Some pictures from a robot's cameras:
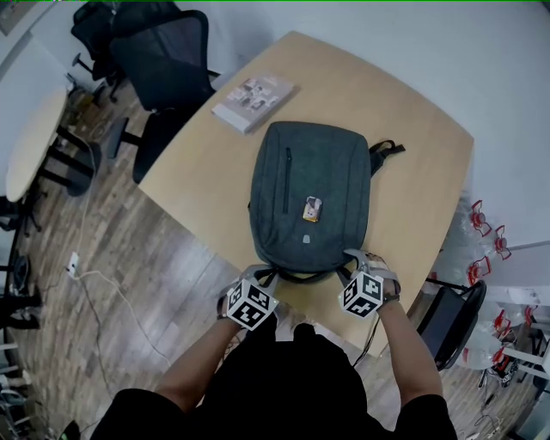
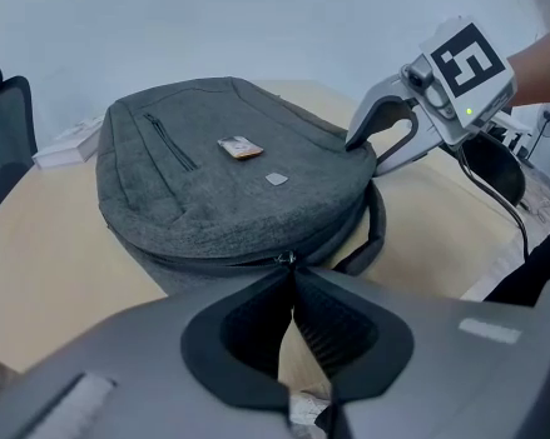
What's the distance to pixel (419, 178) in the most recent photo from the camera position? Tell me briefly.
The depth is 254 mm.
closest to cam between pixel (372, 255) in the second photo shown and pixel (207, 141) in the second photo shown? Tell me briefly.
It looks like pixel (372, 255) in the second photo shown is nearer.
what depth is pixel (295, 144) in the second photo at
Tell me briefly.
Around 250 mm.
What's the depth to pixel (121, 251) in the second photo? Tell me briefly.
Roughly 173 mm from the viewpoint.
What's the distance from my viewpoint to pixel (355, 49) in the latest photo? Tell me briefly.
Around 663 mm.
